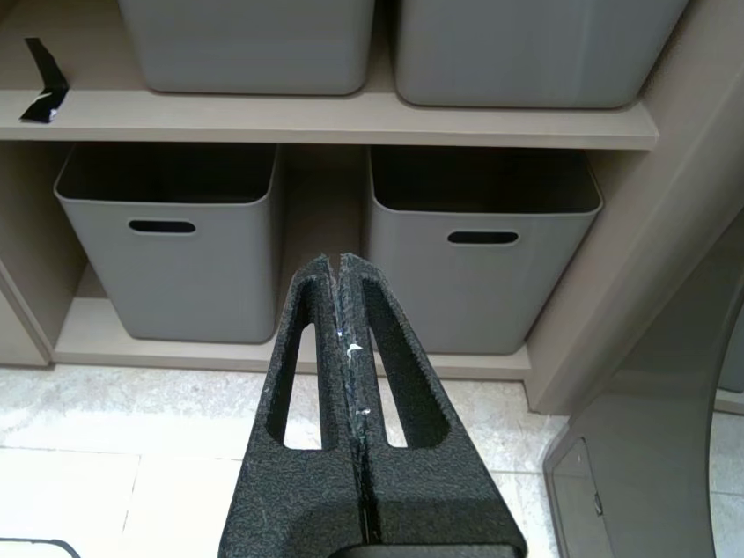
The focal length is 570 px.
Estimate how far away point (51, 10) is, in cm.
74.8
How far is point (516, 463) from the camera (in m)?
0.843
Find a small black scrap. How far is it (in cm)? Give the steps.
Pixel: (50, 92)
Opposite edges: (43, 123), (48, 50)
Apparent size = sqrt((48 - 43)^2 + (123 - 50)^2) = 73 px
Physical size: about 8.2 cm
Depth = focal length * physical size / apparent size = 570 * 8.2 / 73 = 64.0 cm
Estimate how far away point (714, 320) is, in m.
0.481
